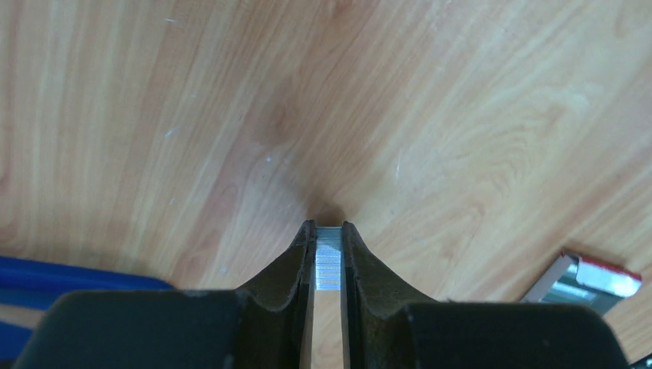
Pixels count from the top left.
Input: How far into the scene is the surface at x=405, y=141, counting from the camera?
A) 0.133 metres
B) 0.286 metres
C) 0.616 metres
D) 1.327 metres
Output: A
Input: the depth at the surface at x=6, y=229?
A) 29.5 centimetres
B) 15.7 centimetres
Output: B
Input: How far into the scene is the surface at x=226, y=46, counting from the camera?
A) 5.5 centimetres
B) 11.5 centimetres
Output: B
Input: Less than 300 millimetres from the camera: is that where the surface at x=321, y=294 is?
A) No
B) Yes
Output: B
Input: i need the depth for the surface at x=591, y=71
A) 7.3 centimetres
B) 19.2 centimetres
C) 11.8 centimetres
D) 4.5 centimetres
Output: C
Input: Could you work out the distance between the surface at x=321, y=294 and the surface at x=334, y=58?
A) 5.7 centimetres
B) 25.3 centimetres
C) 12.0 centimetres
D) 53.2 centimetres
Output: C
